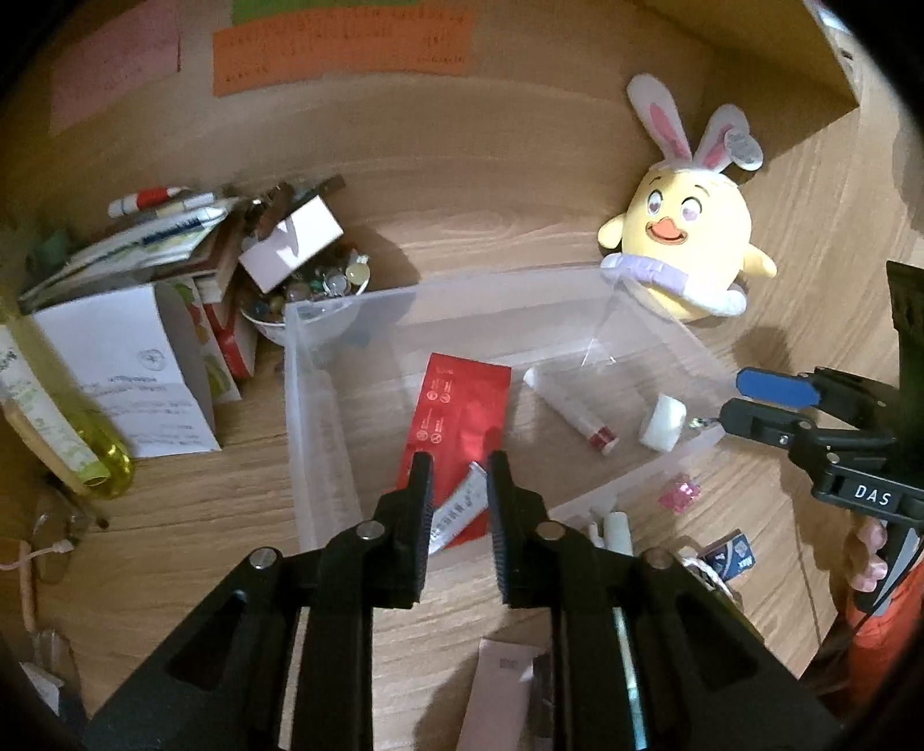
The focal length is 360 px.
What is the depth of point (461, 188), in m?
0.30
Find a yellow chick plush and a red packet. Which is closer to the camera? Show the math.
Yellow chick plush: pixel (685, 227), depth ≈ 27.6 cm
Red packet: pixel (460, 413), depth ≈ 21.4 cm
Comparison: 21.4 < 27.6
Closer to the camera: red packet
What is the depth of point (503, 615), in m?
0.16
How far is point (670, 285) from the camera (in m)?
0.28
